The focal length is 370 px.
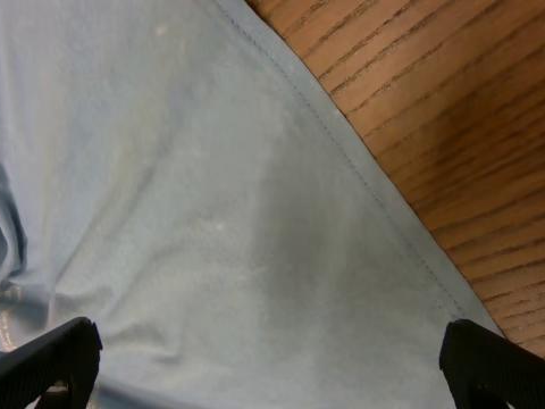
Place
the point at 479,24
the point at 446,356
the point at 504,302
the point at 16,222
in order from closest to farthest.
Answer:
the point at 446,356 → the point at 479,24 → the point at 504,302 → the point at 16,222

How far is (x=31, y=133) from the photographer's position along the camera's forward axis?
21.4cm

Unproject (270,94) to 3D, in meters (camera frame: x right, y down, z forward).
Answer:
(-0.001, -0.048, 0.161)

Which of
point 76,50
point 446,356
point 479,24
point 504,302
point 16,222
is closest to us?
point 446,356

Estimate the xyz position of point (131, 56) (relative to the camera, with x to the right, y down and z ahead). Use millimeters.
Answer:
(-69, -72, 178)

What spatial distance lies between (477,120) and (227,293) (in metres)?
0.142

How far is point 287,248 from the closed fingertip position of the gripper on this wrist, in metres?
0.085

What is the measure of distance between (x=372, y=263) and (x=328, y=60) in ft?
0.293

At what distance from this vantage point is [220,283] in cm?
19.8

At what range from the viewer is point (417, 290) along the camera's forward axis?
164mm

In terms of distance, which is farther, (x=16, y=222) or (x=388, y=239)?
(x=16, y=222)

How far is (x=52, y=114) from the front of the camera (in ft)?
0.671

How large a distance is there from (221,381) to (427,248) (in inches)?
5.61

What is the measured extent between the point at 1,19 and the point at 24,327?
8.23 inches

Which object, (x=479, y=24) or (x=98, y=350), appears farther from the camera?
(x=479, y=24)

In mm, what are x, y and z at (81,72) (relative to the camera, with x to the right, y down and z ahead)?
(-100, -69, 190)

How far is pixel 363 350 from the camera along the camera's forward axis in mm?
181

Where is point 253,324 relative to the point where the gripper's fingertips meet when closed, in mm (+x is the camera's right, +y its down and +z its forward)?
(-9, 30, 103)

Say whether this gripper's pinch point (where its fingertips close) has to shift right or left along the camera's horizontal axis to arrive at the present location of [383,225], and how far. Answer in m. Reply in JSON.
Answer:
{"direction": "right", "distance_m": 0.049}

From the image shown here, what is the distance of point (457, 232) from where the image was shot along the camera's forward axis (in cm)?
15.1

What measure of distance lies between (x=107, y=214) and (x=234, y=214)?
3.20 inches

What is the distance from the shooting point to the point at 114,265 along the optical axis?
0.723 feet

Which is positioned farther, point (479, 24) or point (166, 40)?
point (166, 40)

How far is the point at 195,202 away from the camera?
0.189 meters

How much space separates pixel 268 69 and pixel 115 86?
8.3 centimetres

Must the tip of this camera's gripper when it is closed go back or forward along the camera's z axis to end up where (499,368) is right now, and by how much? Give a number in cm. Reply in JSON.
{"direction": "back", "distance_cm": 2.2}

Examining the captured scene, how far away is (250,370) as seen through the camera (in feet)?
0.683
